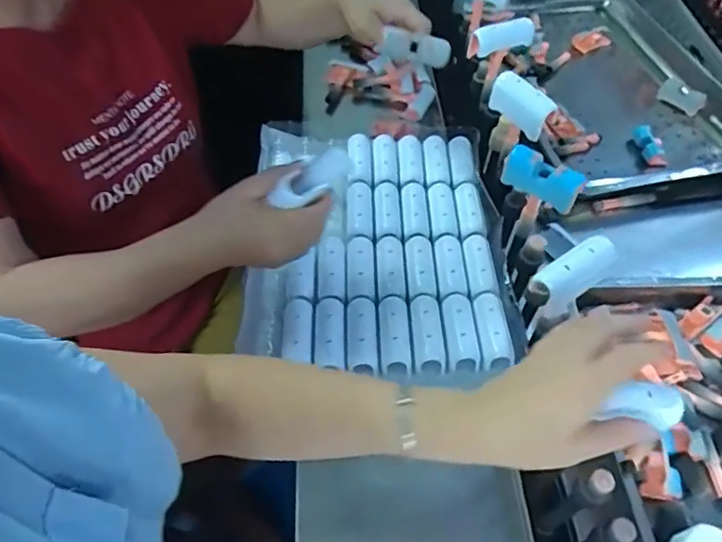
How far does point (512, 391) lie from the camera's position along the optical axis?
36.6 cm

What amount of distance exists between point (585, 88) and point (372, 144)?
47.90 inches

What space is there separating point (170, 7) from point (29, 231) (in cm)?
32.3

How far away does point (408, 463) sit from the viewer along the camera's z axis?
2.036ft

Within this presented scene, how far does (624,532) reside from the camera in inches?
15.57

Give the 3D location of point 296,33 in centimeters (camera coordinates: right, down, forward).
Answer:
(-8.7, -31.9, 73.3)

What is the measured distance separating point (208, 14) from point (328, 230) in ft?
1.125

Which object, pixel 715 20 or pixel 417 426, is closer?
pixel 417 426

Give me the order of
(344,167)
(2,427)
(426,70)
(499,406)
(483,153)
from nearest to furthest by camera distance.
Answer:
(2,427)
(499,406)
(344,167)
(483,153)
(426,70)

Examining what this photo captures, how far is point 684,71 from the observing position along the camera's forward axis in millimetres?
1235

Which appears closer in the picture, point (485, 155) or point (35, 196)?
point (35, 196)

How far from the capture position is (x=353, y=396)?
0.382m

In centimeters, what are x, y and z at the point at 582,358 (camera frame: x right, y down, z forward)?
(14.5, 5.7, 35.8)

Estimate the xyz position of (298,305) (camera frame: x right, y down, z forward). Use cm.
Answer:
(-6.2, 3.5, 54.3)

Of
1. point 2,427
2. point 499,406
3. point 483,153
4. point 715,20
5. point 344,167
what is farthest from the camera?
point 715,20

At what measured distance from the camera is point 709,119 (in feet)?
3.199

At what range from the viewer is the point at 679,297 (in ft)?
2.380

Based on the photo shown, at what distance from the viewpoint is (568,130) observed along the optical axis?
92.0 cm

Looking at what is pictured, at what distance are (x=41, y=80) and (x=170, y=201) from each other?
0.596 ft

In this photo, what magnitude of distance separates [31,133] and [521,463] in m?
0.523

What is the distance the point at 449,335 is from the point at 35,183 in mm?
435

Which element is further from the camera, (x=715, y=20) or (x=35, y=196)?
(x=715, y=20)

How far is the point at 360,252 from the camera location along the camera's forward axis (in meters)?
0.584
